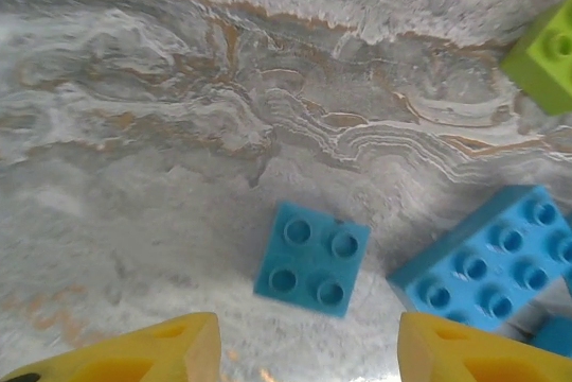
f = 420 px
**Question:** Find a lone lime square brick and give the pixel.
**Answer:** (570,53)

**Question:** Fingertips: closer than 2.5 centimeters to the small blue square brick located at (310,258)?
**Answer:** No.

